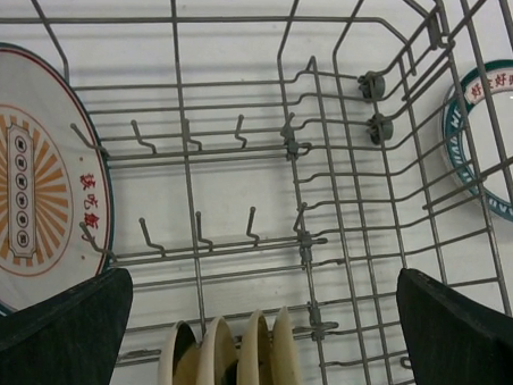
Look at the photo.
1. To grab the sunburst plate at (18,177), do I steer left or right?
It's left for the sunburst plate at (18,177).
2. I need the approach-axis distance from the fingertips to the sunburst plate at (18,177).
The sunburst plate at (18,177): 14.5 cm.
